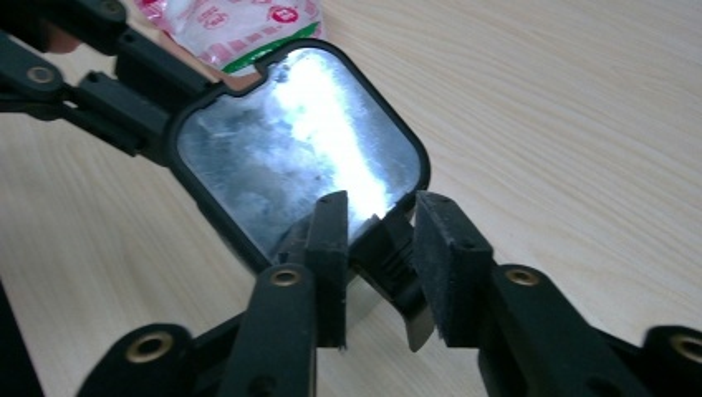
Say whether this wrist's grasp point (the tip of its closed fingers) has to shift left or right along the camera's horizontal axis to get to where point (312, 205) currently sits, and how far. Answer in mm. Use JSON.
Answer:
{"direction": "left", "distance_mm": 23}

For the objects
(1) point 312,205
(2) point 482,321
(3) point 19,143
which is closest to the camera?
(2) point 482,321

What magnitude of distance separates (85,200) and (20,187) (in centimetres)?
5.4

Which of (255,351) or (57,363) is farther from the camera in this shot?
(57,363)

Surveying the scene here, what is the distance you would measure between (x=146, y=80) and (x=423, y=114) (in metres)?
0.194

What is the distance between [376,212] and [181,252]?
0.499ft

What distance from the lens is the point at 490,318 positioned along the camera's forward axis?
7.2 cm

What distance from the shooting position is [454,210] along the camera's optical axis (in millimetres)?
90

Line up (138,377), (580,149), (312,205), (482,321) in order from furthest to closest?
(580,149) → (312,205) → (482,321) → (138,377)

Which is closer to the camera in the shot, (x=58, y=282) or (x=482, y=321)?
(x=482, y=321)

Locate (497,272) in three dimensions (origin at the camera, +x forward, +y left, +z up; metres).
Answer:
(0.072, -0.030, -0.015)

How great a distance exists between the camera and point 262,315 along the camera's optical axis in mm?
60

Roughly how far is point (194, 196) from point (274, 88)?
2.04 inches

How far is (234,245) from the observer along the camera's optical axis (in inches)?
4.99

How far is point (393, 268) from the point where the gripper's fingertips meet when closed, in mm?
16

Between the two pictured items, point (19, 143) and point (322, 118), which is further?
point (19, 143)

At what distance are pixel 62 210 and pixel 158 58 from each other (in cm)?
17.7

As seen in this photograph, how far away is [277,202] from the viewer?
131 millimetres

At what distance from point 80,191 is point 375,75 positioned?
237mm

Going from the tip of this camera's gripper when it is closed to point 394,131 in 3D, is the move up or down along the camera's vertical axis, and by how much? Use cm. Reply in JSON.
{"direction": "up", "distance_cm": 3.3}

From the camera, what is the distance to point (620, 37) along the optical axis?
316 mm

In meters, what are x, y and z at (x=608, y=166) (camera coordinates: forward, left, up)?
(0.243, -0.176, 0.022)

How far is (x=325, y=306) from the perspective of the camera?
0.076 meters

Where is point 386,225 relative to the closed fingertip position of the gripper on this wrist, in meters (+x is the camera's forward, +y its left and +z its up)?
(0.006, -0.003, -0.003)

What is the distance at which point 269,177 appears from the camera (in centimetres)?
13.4

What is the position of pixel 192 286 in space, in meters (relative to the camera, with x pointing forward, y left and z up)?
(0.210, 0.092, -0.052)

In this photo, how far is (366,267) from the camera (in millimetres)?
116
